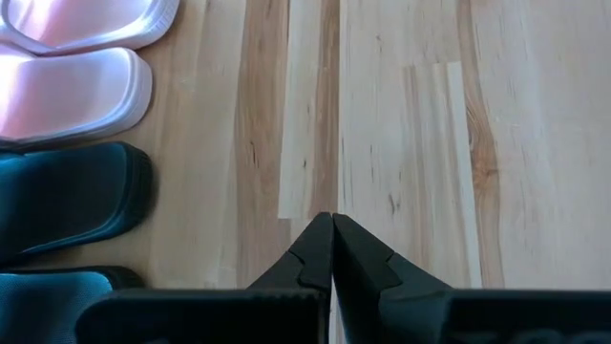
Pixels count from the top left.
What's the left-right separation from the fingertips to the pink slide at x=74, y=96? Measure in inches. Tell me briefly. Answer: Looks like 8.9 in to the left.
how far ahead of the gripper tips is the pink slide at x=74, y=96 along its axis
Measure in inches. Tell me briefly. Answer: Something like 7.6 in.
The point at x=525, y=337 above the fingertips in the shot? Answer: No.
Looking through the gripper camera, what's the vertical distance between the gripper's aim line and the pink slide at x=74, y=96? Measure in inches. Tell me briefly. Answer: Roughly 1.0 in up.
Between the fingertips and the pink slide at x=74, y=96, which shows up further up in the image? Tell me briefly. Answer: The pink slide at x=74, y=96 is further up in the image.
